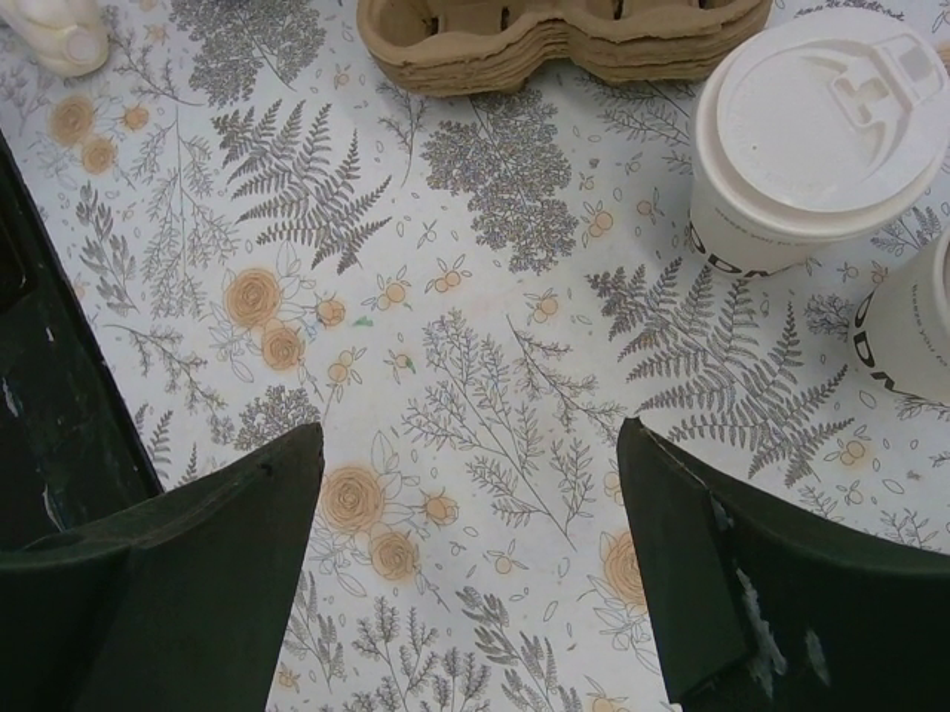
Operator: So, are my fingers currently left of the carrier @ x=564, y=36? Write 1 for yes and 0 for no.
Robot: 1
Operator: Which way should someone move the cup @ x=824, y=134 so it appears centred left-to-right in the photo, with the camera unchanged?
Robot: left
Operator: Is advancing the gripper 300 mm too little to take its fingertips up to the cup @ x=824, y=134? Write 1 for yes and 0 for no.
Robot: 0
